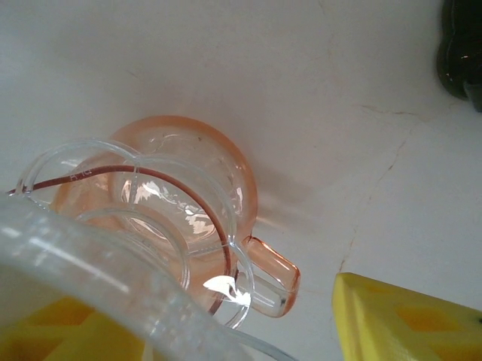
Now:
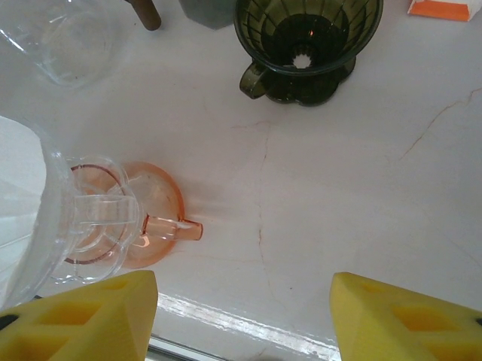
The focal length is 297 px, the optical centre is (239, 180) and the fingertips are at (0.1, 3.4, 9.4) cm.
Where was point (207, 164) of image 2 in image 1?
[302, 151]
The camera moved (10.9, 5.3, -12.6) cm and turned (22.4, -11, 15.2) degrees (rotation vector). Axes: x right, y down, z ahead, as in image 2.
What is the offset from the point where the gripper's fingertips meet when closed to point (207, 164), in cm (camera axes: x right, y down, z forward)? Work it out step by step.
Same point in image 1: (302, 151)
Lens distortion: small
Corrected for the turn = (302, 151) rotated by (-22.4, 11, -15.2) degrees = (373, 245)
Disparity in x = 373 - 207 = 166 px
Pixels from centre = 373 - 239 = 134 px
Depth = (focal length * move right - pixels from centre * move ahead) / disparity = (297 * 10.9 - 134 * (-12.6)) / 166 = (3237.3 - (-1688.4)) / 166 = 4925.7 / 166 = 29.7 cm
Right of the camera = (x - centre x) * depth / focal length = (207 - 239) * 29.7 / 297 = -3.2 cm
Down from the camera = (y - centre y) * depth / focal length = (164 - 180) * 29.7 / 297 = -1.6 cm
From the fingertips = (right, down, depth) - fingertips = (-3.2, -1.6, 29.7) - (0.1, 3.4, 9.4) = (-3.3, -5.0, 20.3) cm
Would the fingertips close on that exact spot? no
